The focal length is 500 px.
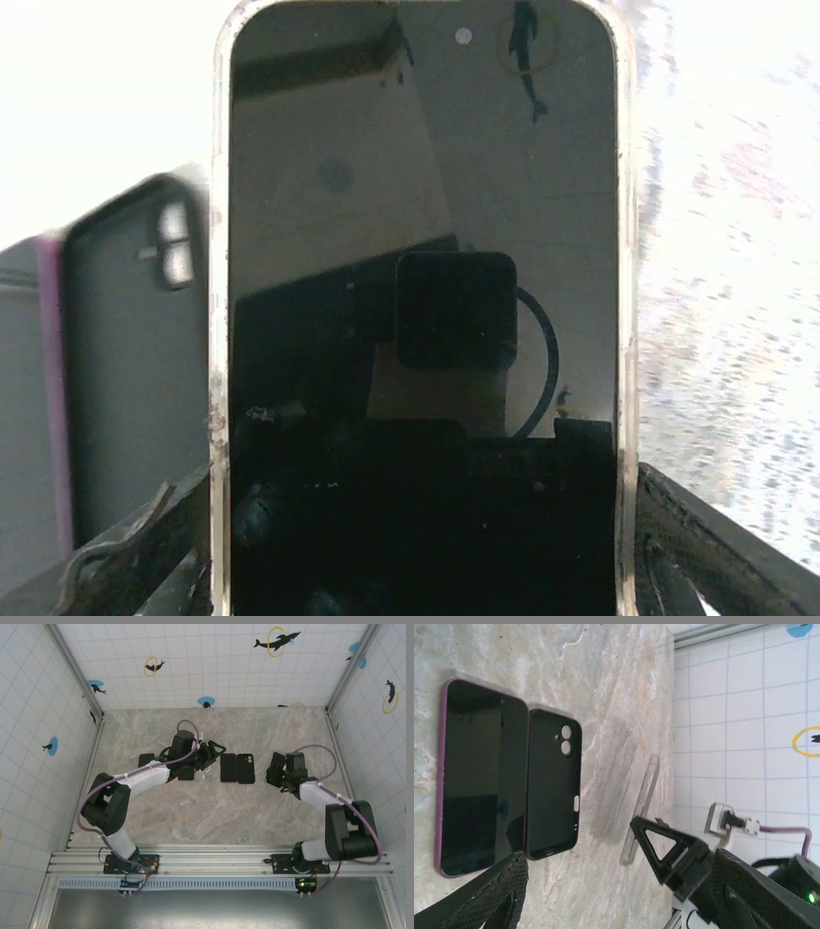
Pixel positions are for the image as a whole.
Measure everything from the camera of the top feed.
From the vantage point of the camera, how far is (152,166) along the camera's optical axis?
206 mm

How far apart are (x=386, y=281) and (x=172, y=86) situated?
180mm

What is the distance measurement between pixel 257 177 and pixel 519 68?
0.050m

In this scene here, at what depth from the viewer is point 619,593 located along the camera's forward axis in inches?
3.29

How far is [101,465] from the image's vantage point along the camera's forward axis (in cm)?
18.4

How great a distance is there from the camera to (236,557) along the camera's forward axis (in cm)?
8.7

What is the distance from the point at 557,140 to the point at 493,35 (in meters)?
0.022

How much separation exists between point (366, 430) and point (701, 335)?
8.9 cm

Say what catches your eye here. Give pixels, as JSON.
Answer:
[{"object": "clear-cased phone", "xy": [423, 258]}]

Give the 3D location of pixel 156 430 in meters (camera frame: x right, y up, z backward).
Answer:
(-0.093, -0.044, -0.178)

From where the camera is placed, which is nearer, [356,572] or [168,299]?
[356,572]

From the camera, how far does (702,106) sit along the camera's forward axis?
13.2 centimetres

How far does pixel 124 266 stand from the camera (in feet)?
0.648

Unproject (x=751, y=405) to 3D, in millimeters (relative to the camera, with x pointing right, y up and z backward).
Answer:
(80, -23, -117)

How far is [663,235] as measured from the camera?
0.130 metres

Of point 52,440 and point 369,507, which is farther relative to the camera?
point 52,440

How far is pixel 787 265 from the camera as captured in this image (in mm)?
119

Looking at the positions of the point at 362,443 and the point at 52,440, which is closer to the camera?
the point at 362,443
